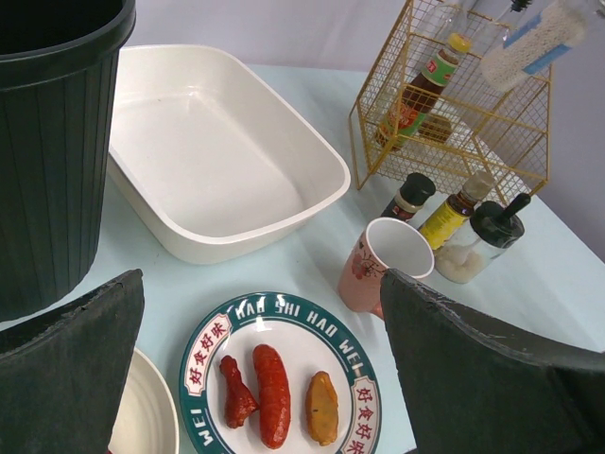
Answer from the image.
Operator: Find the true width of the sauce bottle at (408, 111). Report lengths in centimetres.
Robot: Around 4.8 centimetres
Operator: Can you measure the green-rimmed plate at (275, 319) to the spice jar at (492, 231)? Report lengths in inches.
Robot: Around 11.6 inches
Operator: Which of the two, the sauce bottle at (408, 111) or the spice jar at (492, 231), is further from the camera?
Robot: The sauce bottle
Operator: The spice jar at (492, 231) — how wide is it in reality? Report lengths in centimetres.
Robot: Around 6.0 centimetres
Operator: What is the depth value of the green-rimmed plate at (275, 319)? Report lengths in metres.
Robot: Around 0.443 metres
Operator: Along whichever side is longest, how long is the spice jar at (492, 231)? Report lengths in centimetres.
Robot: Around 15.0 centimetres
